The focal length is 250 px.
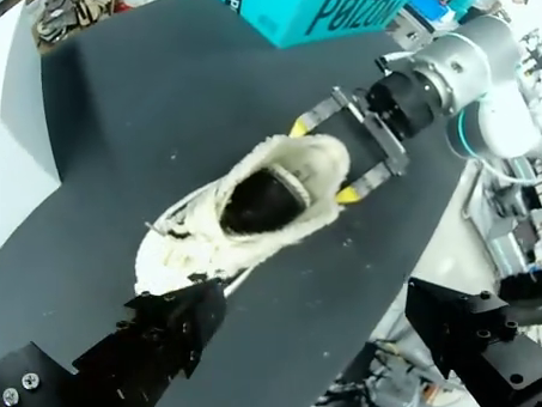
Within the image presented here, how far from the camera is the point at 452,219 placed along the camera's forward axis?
149.1 centimetres

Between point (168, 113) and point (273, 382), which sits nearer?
point (273, 382)

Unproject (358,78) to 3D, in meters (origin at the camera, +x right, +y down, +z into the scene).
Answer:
(0.167, -0.251, 0.440)

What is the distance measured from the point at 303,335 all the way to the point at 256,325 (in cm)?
5.6

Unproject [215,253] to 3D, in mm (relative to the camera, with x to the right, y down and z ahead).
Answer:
(-43, 38, 190)

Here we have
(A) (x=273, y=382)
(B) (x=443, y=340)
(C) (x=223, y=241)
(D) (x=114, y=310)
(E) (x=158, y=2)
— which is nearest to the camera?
(B) (x=443, y=340)

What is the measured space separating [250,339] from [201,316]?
18.5 centimetres

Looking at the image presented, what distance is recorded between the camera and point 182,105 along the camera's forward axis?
0.984 ft

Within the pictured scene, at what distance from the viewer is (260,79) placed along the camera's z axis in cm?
35.5

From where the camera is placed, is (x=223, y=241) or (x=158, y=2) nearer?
(x=223, y=241)

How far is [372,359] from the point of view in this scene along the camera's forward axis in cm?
84.1

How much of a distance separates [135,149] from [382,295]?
36.6 centimetres

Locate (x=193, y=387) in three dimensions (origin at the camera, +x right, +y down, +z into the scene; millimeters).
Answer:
(-91, 190, 205)

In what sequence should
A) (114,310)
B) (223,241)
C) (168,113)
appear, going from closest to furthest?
(223,241), (114,310), (168,113)

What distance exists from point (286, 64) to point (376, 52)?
302 millimetres

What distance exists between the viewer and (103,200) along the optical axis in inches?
9.28

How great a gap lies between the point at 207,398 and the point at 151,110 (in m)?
0.339

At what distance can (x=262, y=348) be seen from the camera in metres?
0.242

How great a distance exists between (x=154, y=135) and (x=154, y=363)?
10.83 inches

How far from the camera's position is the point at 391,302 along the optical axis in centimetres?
30.7

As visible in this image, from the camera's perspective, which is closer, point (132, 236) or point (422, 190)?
point (132, 236)

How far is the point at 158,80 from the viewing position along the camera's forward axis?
29.9 centimetres

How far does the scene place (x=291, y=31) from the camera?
0.359 metres
